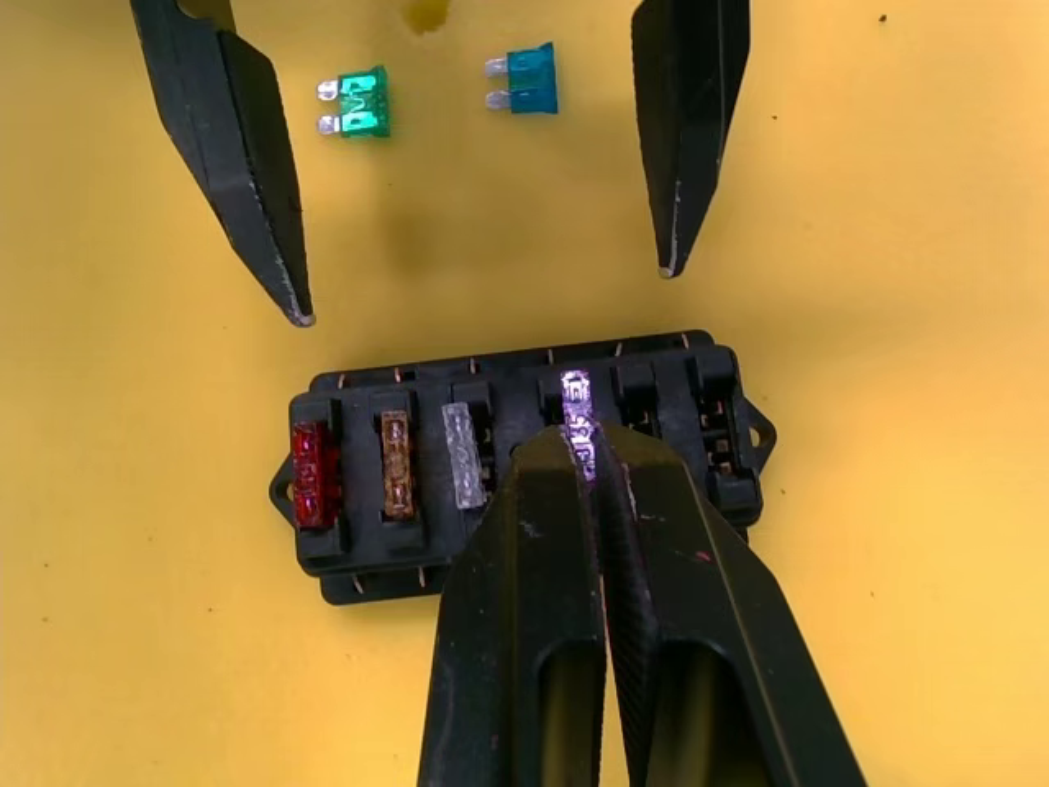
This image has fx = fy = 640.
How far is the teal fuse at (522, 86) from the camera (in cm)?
15.7
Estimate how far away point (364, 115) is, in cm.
15.9
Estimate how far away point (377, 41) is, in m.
0.168
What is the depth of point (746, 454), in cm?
12.9
